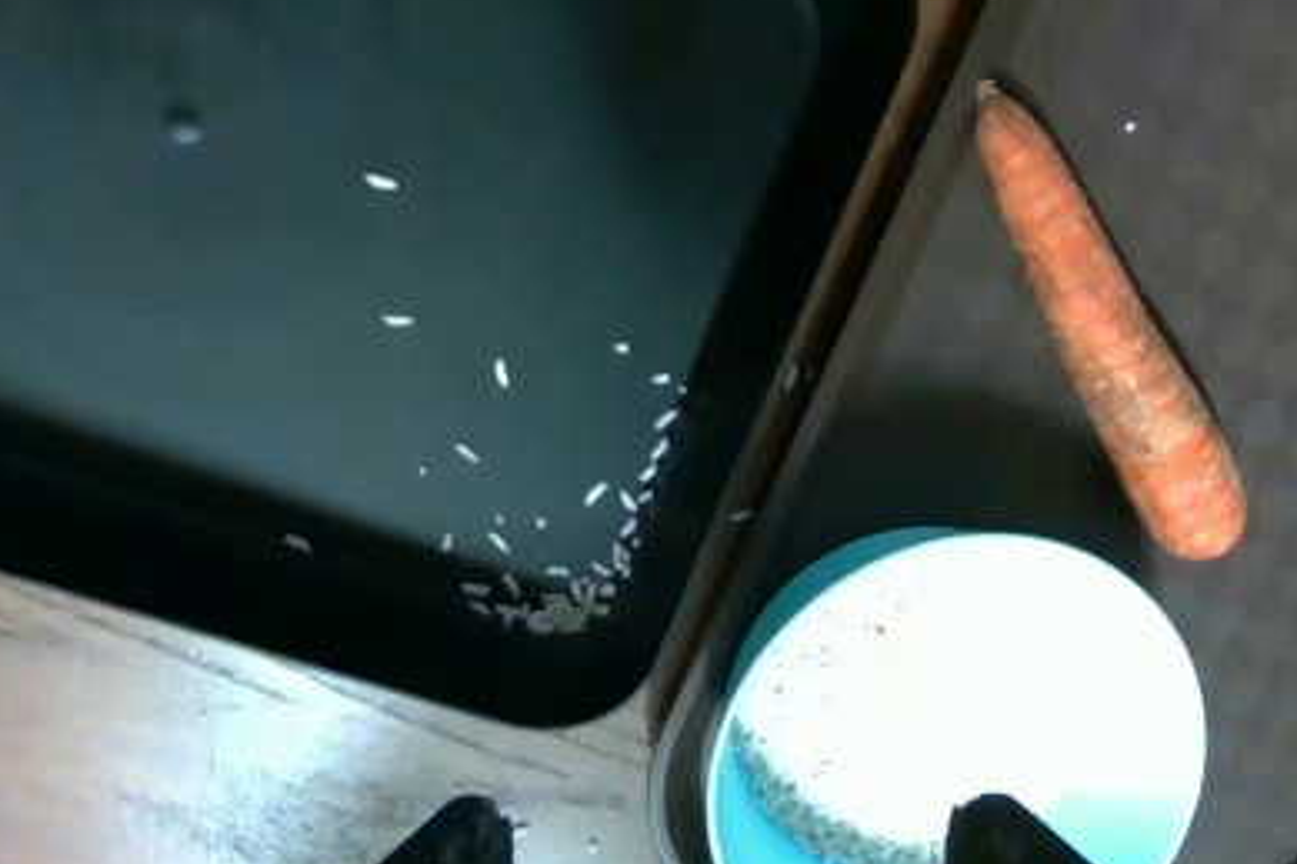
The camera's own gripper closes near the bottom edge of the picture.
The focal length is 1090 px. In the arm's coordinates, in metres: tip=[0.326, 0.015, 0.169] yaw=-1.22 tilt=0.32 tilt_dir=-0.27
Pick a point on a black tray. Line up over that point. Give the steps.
Black tray: pixel (108, 128)
Going straight down, the gripper lands at: (581, 466)
Gap right in the image: about -0.101 m
Gap up in the image: about 0.076 m
Image right, in the arm's axes = (cos(yaw), sin(yaw)) = (cos(-1.22), sin(-1.22)) = (0.344, -0.939)
Image up, in the arm's axes = (-sin(yaw), cos(yaw)) = (0.939, 0.344)
Move = gap right * image right + gap up * image up = -0.101 * (0.344, -0.939) + 0.076 * (0.939, 0.344) = (0.037, 0.121) m
Goal = tip + move = (0.326, 0.015) + (0.037, 0.121) = (0.363, 0.136) m
Length of the move = sqrt(0.037^2 + 0.121^2) = 0.127 m
Lined up to begin with (within 0.02 m)? 0.127 >= 0.02, so no
